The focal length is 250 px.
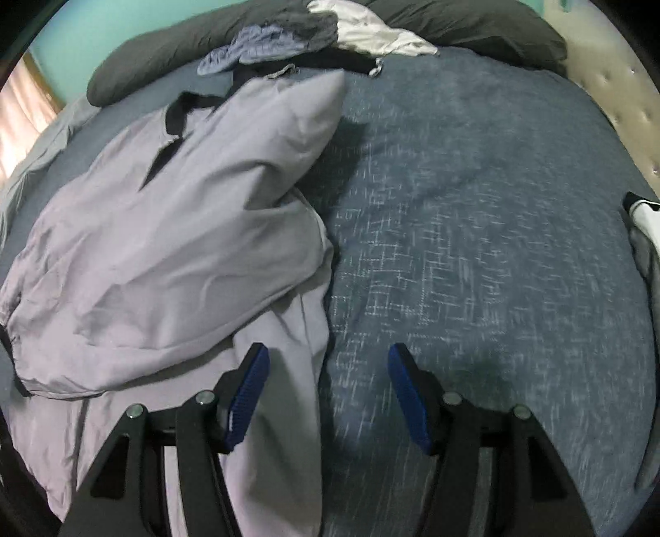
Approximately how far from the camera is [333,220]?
0.575 ft

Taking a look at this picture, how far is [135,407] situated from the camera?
0.199 ft

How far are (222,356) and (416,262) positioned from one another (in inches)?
5.18

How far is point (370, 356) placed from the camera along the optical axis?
134 millimetres

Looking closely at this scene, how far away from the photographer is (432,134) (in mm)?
207

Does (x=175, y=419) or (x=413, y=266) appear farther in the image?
(x=413, y=266)

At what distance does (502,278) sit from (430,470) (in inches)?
5.04

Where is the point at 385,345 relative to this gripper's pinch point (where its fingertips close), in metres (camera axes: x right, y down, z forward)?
(0.031, -0.002, 0.007)

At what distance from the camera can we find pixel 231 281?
0.126m

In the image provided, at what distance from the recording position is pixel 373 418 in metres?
0.119

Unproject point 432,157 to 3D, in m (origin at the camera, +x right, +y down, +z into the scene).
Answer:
(0.093, -0.112, 0.192)

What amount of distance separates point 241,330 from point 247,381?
5.2 cm

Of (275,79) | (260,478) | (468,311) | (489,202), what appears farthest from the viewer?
(275,79)

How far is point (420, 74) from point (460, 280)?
1.213ft

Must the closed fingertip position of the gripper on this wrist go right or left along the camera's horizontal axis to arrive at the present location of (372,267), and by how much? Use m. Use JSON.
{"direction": "right", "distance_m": 0.027}

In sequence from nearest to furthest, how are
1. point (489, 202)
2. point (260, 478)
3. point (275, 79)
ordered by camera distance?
1. point (260, 478)
2. point (489, 202)
3. point (275, 79)

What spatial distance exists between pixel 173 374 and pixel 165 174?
194mm

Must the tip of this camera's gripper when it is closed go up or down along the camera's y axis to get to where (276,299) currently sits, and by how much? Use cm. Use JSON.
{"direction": "up", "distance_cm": 2.8}

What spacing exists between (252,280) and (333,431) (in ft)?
0.298

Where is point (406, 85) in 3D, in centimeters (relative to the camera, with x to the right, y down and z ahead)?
(11.3, -28.2, 26.8)

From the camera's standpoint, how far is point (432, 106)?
9.28 inches

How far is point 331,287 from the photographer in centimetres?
15.3

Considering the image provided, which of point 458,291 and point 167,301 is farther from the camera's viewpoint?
point 458,291

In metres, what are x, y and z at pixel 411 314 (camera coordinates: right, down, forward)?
(0.049, 0.018, 0.142)

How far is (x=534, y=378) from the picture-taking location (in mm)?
109

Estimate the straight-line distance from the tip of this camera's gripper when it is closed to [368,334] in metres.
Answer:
0.025
